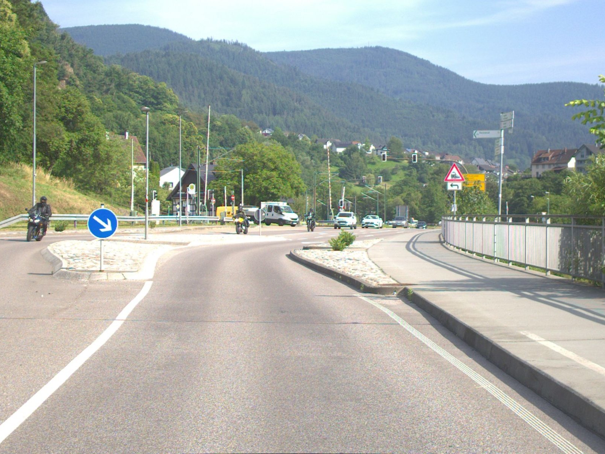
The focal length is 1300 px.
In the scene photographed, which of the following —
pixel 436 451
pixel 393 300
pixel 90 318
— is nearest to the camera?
pixel 436 451

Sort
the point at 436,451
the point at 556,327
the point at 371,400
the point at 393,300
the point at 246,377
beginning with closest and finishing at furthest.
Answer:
1. the point at 436,451
2. the point at 371,400
3. the point at 246,377
4. the point at 556,327
5. the point at 393,300

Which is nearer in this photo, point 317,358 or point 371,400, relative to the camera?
point 371,400

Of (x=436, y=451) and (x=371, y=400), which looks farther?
(x=371, y=400)

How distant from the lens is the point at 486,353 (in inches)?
541

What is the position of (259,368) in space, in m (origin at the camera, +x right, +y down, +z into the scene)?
(-0.39, 1.30, 11.94)

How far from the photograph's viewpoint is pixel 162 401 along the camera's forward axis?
9.86 meters

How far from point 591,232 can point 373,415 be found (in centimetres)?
1411

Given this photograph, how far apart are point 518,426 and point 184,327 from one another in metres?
7.47

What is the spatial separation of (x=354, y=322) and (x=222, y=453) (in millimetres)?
9418

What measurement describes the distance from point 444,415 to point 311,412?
0.96 meters

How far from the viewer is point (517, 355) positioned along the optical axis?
39.8ft

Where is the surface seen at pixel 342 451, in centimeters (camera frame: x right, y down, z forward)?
(25, 139, 809)

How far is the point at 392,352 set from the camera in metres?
13.7

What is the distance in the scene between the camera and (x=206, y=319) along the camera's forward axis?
1704cm

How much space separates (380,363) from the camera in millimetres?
12786

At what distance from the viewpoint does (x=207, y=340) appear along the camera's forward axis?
14474mm

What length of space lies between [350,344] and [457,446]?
623cm

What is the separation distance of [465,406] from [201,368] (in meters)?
2.98

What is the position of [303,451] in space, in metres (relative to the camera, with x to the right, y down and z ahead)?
(0.01, 1.37, 7.99)

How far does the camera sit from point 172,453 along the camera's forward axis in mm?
7833

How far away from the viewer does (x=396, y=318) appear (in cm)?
1781
